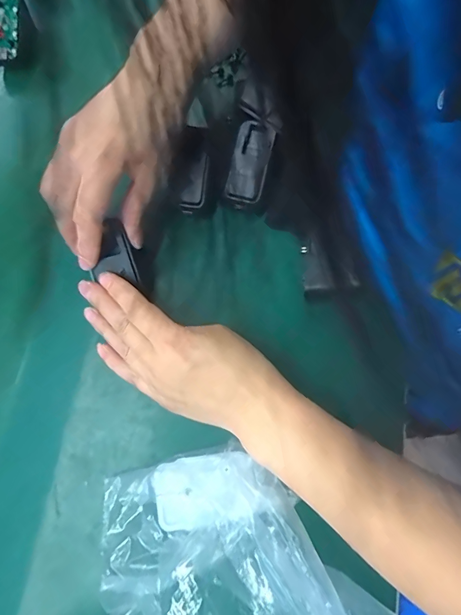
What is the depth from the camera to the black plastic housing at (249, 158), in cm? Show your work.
Edge pixels: (259, 122), (238, 208)
Physical span across the line of sight ≈ 7.3 cm
Span in pixels = √((259 − 238)² + (208 − 122)²) = 89 px
Focal length ≈ 370 px
Distance from the camera = focal length × physical span ÷ span in pixels = 370 × 7.3 ÷ 89 = 30.3 cm
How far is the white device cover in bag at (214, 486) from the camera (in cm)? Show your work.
Edge pixels: (153, 493), (257, 474)
Physical span across the line of sight ≈ 7.4 cm
Span in pixels = √((257 − 153)² + (493 − 474)²) = 106 px
Distance from the camera = focal length × physical span ÷ span in pixels = 370 × 7.4 ÷ 106 = 25.8 cm
